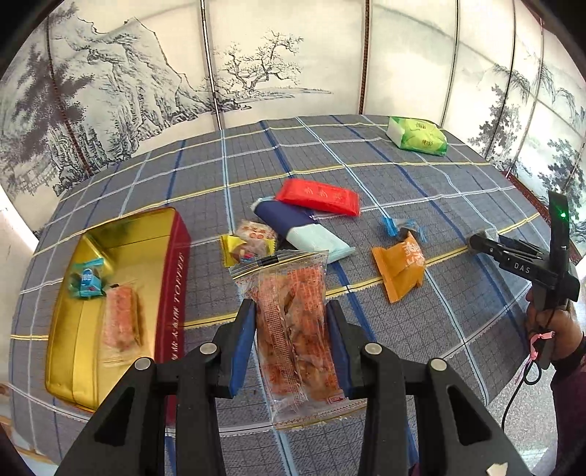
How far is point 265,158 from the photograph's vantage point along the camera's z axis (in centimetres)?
39.7

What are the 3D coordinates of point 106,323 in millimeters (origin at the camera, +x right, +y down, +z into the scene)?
(-201, 81, 174)

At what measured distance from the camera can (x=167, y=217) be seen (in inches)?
9.80

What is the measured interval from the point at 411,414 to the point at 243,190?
0.358 meters

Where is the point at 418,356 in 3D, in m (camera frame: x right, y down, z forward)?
(0.121, 0.103, 0.173)

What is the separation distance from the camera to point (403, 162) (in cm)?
39.1

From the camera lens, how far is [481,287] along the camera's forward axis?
21.2 cm

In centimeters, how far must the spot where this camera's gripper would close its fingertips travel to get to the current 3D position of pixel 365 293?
11.8

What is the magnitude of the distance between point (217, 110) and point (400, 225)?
62.9 cm

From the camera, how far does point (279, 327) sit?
109 millimetres

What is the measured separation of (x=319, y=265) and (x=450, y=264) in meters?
0.222

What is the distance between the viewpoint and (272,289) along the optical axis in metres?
0.116

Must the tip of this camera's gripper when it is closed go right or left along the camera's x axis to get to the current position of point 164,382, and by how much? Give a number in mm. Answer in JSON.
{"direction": "left", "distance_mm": 45}

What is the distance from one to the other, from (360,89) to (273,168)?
1.791ft

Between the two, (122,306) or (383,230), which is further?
(383,230)

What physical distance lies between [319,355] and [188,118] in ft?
2.375

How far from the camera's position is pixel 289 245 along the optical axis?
25.8 centimetres

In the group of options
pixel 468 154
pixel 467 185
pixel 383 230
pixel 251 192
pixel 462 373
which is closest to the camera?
pixel 462 373

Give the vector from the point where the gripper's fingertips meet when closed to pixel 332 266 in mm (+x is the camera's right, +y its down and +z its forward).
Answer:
(44, -15, 112)

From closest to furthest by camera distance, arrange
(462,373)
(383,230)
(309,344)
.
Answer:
(309,344) < (462,373) < (383,230)

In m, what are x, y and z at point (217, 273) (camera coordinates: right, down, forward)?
(-0.082, 0.027, 0.240)

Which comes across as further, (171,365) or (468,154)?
(468,154)

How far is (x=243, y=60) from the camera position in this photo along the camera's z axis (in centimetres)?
47.3

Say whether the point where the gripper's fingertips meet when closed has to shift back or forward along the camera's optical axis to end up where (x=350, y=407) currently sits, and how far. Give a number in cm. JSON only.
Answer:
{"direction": "back", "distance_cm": 3.6}

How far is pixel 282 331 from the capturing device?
10.8cm

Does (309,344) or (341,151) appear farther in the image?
(341,151)

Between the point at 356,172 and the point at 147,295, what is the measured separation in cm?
36.3
